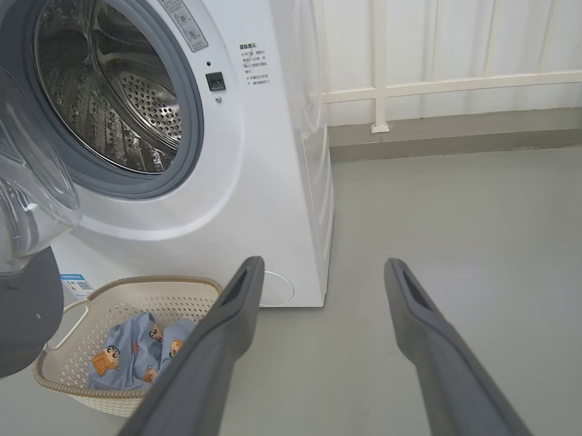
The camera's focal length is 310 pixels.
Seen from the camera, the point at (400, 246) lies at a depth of 74.4 cm.
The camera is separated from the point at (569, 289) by 54.6 cm.
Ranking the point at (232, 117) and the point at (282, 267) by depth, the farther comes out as the point at (282, 267).
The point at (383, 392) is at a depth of 47.4 cm.
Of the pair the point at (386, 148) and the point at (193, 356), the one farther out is the point at (386, 148).
